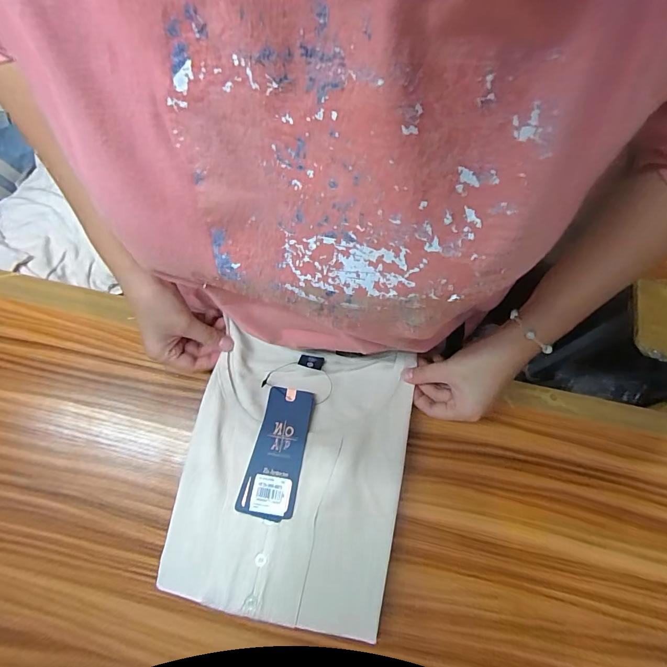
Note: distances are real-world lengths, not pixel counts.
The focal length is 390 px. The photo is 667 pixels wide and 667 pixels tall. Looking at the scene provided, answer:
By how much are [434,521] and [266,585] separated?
0.172m

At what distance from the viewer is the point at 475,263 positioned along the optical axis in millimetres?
177

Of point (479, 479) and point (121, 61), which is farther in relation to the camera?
point (479, 479)

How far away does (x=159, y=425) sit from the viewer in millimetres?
427

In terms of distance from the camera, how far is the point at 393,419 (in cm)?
39.9

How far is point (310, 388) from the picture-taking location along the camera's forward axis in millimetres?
405

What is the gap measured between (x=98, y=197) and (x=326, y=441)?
283mm

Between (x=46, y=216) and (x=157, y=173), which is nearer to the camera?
(x=157, y=173)

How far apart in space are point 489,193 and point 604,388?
603mm

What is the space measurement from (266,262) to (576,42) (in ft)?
0.486

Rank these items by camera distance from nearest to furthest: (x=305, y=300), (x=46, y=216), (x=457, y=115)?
(x=457, y=115) → (x=305, y=300) → (x=46, y=216)

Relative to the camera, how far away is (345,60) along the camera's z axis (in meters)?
0.139

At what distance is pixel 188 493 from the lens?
0.370 meters

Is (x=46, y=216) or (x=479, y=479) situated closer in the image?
(x=479, y=479)

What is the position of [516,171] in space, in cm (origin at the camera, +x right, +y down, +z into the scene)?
(7.0, -6.2, 14.9)

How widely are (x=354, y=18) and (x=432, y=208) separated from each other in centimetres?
7.1

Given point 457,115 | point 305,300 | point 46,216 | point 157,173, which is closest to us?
point 457,115

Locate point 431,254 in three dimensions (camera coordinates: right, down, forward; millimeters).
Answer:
(44, -36, 177)

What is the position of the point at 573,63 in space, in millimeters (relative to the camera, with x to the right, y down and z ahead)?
(76, -85, 123)

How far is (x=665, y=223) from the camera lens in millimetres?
289

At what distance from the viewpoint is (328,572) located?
1.157 feet

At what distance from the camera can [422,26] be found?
0.125m

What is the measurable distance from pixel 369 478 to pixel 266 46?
34.4cm
